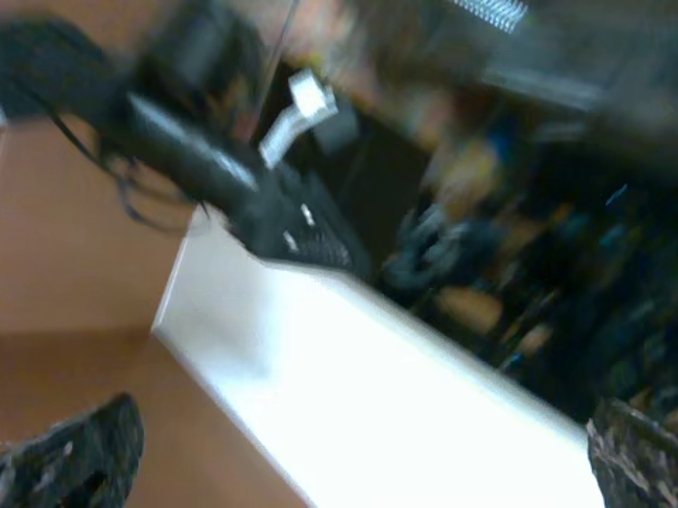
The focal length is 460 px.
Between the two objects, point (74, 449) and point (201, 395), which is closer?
point (74, 449)

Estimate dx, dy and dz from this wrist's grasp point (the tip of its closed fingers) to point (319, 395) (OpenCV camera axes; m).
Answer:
(-0.041, 0.240, 0.796)

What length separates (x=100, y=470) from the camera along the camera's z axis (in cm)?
8.3

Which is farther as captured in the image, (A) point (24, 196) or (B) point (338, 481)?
(A) point (24, 196)

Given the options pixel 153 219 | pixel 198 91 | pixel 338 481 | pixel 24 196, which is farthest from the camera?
pixel 153 219

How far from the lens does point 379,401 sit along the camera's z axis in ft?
2.64

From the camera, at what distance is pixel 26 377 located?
0.86 metres

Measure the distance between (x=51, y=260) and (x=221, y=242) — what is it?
1.142 feet

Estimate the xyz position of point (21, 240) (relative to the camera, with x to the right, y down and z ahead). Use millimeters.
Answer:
(-626, -27, 944)

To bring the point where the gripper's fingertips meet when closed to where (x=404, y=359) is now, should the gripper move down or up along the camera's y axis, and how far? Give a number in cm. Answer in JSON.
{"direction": "down", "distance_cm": 14.5}

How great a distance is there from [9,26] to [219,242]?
892mm

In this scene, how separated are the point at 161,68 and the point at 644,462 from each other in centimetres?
32.4

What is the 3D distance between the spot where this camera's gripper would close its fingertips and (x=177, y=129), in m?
0.27

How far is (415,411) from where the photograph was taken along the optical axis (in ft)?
2.48

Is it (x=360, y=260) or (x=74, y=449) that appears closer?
(x=74, y=449)

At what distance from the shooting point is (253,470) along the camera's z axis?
0.87 m

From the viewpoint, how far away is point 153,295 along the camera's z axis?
1208 mm

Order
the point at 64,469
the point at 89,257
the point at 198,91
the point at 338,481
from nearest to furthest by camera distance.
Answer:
the point at 64,469
the point at 198,91
the point at 338,481
the point at 89,257

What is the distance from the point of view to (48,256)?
992 mm

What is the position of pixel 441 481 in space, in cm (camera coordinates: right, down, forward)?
(16.3, 36.2, 71.6)

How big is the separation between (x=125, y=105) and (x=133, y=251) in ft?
2.94

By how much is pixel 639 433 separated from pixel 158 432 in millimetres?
925

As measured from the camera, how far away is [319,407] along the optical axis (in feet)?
2.92

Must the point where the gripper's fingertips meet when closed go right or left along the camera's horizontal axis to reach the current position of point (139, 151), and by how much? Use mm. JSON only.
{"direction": "left", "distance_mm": 139}

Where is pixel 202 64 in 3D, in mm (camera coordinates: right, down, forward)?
(-89, -125, 307)

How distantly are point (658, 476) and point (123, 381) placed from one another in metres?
1.04

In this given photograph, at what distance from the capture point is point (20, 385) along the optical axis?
84.2 centimetres
